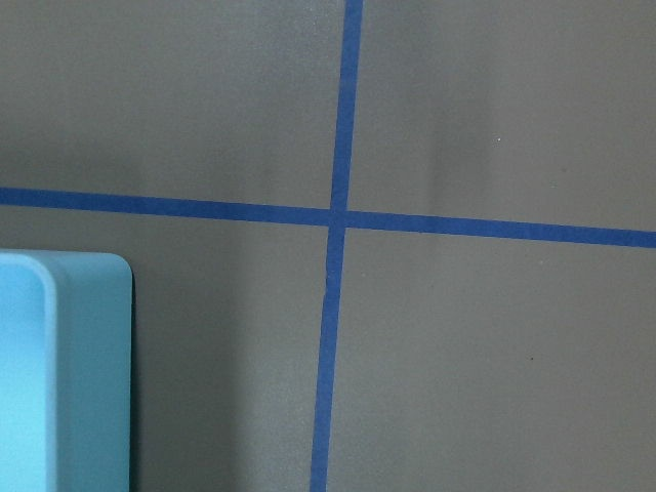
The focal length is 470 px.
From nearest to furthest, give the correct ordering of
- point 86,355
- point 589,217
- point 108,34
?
point 86,355, point 108,34, point 589,217

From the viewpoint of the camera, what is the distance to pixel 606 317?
0.972 feet

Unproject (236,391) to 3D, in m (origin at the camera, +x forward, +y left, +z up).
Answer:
(0.288, 0.056, -0.089)

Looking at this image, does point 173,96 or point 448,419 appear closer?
point 173,96

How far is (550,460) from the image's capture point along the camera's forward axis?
300mm

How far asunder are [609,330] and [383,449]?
0.526ft

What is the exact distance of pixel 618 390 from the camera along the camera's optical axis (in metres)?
0.300

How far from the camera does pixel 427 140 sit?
0.931 ft

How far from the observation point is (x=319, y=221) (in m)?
0.284

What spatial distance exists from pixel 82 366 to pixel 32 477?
136 millimetres

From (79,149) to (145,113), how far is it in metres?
0.043

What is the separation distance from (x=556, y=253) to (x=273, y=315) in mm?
178

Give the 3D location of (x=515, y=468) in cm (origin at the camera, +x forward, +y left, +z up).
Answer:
(30.0, -11.9, -14.3)

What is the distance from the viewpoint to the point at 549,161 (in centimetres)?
28.8

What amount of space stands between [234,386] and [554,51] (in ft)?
0.918

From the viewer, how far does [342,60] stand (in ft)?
0.913

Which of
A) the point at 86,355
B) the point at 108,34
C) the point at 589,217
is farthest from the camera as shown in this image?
the point at 589,217

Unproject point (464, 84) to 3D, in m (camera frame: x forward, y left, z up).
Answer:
(0.283, -0.082, 0.096)

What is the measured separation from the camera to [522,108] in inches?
11.22

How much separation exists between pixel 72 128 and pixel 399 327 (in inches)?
8.90

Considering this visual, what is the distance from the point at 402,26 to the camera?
27.9 centimetres

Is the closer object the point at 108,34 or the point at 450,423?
the point at 108,34

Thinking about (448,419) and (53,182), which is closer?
(53,182)
